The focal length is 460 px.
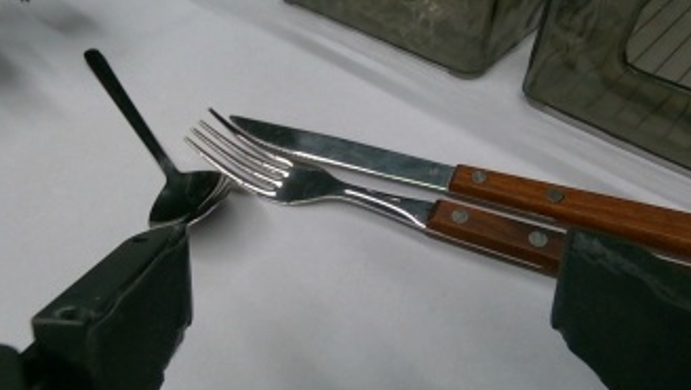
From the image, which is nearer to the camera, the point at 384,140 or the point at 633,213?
the point at 633,213

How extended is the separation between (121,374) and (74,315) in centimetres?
1.2

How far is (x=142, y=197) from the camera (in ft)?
0.642

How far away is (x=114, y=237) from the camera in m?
0.182

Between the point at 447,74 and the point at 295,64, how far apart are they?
3.16 inches

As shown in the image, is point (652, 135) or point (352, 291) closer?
point (352, 291)

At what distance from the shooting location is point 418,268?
0.530 feet

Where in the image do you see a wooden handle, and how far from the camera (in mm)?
[502,186], 171 mm

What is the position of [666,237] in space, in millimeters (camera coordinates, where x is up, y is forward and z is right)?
(-14, 151, 104)

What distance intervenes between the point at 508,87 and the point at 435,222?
3.70 inches

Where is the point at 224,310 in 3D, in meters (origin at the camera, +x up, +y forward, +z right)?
(-0.041, 0.157, -0.042)

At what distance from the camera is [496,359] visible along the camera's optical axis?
0.139 m

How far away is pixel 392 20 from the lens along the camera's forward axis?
23.7cm

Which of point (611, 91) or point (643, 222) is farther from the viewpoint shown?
point (611, 91)

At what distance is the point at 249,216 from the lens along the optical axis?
184 millimetres

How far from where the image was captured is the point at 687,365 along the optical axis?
0.066 meters

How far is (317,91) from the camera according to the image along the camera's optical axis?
0.232 meters

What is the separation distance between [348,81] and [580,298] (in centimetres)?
17.3
